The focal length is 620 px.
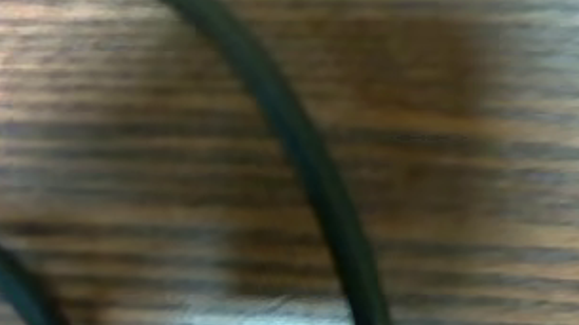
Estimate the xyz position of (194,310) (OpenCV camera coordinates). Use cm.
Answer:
(-1.4, 2.3, 10.0)

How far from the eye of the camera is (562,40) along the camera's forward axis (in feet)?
0.27

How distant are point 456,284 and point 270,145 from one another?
3.5 centimetres

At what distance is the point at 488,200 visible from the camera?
88mm

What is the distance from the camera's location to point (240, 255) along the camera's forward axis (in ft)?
0.32

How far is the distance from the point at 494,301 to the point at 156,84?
0.06m

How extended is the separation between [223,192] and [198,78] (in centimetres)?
1.7

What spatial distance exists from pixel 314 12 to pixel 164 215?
38mm

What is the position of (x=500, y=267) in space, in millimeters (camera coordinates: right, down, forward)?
(32, 16, 91)

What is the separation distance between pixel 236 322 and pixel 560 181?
5.4 cm

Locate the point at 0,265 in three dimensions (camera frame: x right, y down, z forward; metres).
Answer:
(-0.044, 0.016, 0.101)

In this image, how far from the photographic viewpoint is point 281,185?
0.09 m

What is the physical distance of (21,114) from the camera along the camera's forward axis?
96 millimetres

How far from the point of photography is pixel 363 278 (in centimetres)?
9.4

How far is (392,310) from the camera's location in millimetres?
95

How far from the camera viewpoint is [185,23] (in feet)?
0.29

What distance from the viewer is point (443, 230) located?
0.09m
